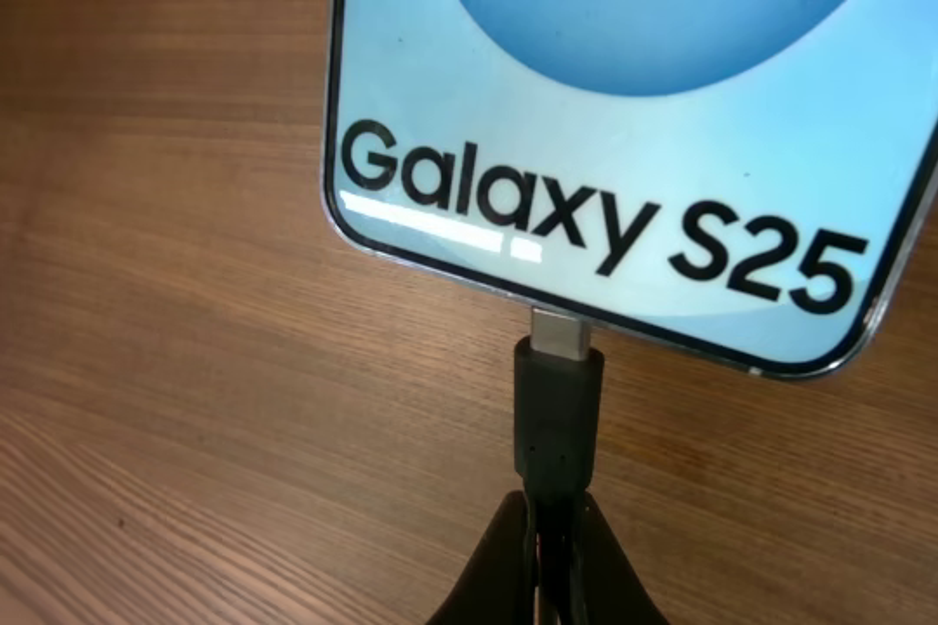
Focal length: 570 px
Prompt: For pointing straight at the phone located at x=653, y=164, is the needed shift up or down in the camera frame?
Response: up

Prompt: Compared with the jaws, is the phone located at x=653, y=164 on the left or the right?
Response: right

